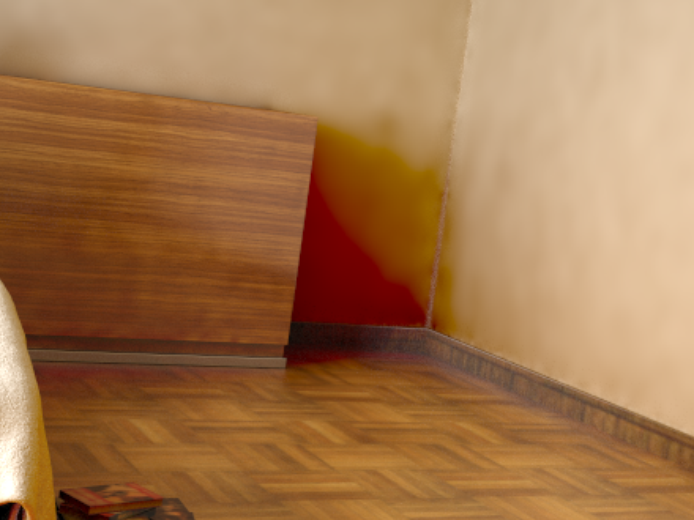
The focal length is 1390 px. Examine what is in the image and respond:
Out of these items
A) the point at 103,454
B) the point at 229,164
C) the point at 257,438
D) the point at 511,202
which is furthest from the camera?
the point at 511,202

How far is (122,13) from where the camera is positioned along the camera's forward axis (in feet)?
16.5

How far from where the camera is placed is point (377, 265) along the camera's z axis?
560cm

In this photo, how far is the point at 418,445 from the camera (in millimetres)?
4101

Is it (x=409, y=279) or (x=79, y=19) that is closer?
(x=79, y=19)

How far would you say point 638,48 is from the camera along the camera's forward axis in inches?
179

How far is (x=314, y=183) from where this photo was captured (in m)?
5.44

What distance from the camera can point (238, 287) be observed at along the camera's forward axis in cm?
490

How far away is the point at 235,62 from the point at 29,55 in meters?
0.75

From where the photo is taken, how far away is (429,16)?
5526mm

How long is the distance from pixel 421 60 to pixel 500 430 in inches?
69.2

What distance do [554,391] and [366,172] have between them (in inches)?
48.1

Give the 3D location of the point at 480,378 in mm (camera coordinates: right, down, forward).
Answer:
(502, 444, 5270)

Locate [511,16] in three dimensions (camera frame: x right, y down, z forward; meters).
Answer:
(0.63, -0.94, 5.30)

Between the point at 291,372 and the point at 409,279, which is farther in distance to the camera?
the point at 409,279

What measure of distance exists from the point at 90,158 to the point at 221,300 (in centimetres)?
67

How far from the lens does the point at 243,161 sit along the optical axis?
4838 mm

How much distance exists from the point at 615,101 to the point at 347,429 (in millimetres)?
1438

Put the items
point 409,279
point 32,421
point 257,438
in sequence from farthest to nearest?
point 409,279 > point 257,438 > point 32,421

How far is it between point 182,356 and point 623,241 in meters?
1.54

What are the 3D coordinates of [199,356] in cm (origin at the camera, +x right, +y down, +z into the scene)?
(-50, 32, 489)

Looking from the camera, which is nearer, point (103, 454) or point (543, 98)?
point (103, 454)

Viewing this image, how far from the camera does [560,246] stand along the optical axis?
4.89 meters
